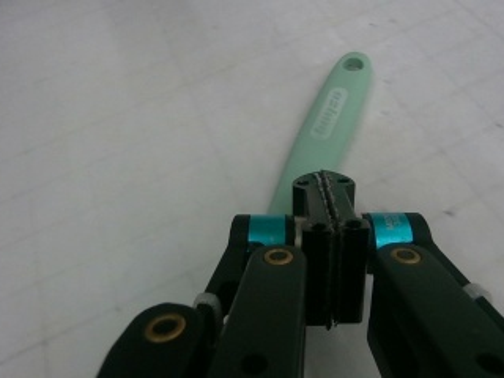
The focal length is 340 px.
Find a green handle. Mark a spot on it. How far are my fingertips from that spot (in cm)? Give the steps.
Where the fingertips would meet: at (311, 208), depth ≈ 11.2 cm
Green handle: at (329, 123), depth ≈ 12.4 cm
Forward = object depth − fingertip depth = 12.4 − 11.2 = 1.2 cm
Right of the fingertips ≈ 0.8 cm
Down from the fingertips ≈ -3.0 cm
Total distance = √(forward² + right² + down²) = √(1.2² + 0.8² + (-3.0)²) = 3.3 cm
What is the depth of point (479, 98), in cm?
12.8
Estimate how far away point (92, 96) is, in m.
0.153
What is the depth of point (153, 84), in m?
0.152
